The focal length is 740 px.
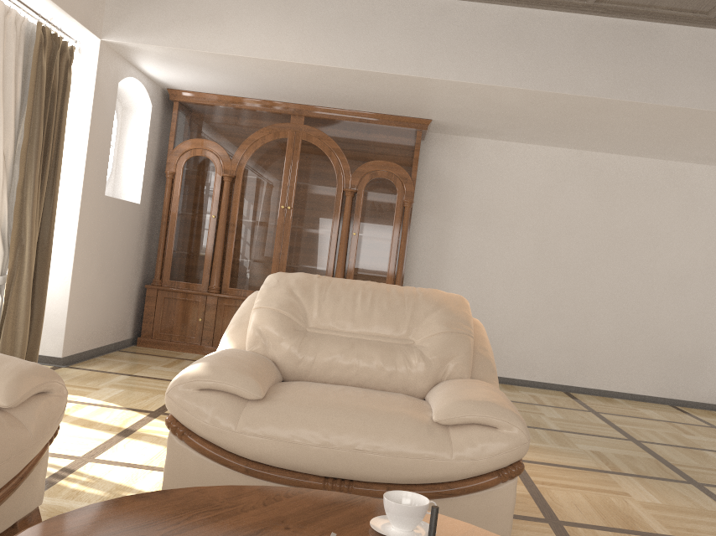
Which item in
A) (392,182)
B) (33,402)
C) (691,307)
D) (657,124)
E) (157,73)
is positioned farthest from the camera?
(691,307)

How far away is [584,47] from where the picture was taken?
5069 millimetres

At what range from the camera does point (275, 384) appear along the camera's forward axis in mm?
2912

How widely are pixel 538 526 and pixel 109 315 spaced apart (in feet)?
13.5

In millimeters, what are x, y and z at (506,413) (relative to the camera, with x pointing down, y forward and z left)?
(509, 2597, -521)

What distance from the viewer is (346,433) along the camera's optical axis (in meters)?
2.59

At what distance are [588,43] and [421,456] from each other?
3.59m

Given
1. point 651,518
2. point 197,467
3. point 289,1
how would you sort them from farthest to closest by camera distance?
point 289,1 > point 651,518 > point 197,467

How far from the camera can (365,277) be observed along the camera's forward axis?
6.58 m

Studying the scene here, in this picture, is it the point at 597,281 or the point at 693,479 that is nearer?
the point at 693,479

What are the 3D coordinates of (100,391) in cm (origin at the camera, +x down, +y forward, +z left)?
(76, 456, 157)

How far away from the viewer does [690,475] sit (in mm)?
4247

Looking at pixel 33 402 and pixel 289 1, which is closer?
pixel 33 402

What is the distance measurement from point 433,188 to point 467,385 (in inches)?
175

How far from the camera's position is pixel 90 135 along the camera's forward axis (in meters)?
5.22

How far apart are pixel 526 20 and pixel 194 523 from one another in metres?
4.43

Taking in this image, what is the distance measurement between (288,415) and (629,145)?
4998 millimetres

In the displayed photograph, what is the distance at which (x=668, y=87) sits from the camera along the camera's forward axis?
5050 millimetres

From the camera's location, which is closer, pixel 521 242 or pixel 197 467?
pixel 197 467

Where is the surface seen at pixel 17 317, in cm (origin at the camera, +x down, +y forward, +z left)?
(31, 464, 212)

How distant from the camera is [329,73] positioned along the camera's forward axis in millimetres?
5336

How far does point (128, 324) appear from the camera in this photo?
21.4 ft

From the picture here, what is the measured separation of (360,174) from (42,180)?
8.84ft
